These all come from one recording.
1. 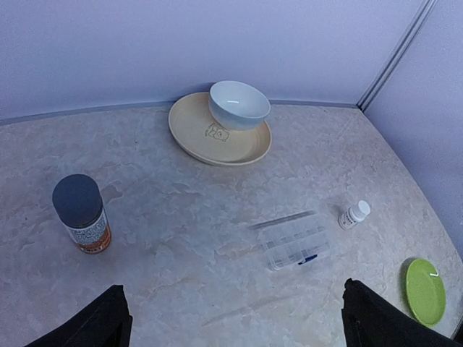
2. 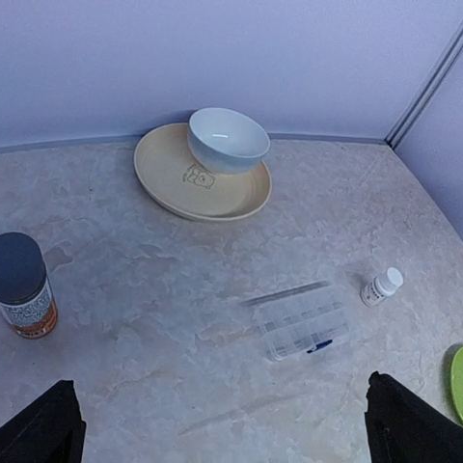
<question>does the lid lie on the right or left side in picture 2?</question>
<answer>left</answer>
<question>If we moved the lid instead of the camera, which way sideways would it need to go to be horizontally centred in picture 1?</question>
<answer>right</answer>
